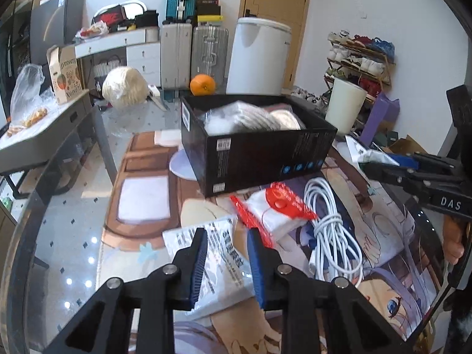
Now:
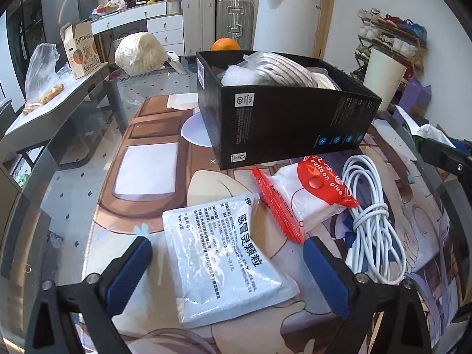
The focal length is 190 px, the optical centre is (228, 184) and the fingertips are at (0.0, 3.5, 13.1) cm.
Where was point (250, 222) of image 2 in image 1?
[232, 236]
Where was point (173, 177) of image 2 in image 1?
[167, 205]
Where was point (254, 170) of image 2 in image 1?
[232, 197]
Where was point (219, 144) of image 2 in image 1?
[204, 178]
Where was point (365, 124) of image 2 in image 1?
[323, 151]
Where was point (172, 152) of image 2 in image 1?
[163, 184]
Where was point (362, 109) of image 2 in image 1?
[319, 140]
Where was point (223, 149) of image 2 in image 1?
[207, 182]
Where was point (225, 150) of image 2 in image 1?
[209, 183]
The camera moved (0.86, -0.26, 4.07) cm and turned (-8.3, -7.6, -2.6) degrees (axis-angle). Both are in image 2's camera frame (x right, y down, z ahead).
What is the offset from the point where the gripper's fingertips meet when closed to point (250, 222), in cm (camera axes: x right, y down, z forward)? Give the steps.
Match in image 1: (232, 236)
Lens distortion: too large to triangulate
Depth ≈ 11.5 cm
Right of the camera = (x − centre x) × depth / focal length = (250 − 228) × 11.5 / 190 = 1.3 cm
Down from the camera = (y − centre y) × depth / focal length = (222 − 184) × 11.5 / 190 = 2.3 cm
Offset = (right, down, depth) − fingertips = (1.3, 2.3, 11.5) − (0.0, 3.5, 13.1) = (1.3, -1.2, -1.6) cm
Between the fingers? maybe
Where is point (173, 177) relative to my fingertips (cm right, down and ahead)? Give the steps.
Match in image 1: (167, 205)
Lens distortion: small
Corrected for the turn = (167, 205) rotated by (8.3, 7.6, 2.6) degrees = (194, 175)
Disparity in x = 194 − 173 = 21 px
Pixels from centre = 194 − 228 = -34 px
Depth = (focal length × move right − pixels from centre × move ahead) / disparity = (190 × 0.86 − (-34) × 4.07) / 21 = (163.4 − (-138.38)) / 21 = 301.78 / 21 = 14.4 cm
Right of the camera ≈ -4.3 cm
Down from the camera ≈ -0.5 cm
Offset = (right, down, depth) − fingertips = (-4.3, -0.5, 14.4) − (0.0, 3.5, 13.1) = (-4.3, -4.0, 1.3) cm
Between the fingers? no
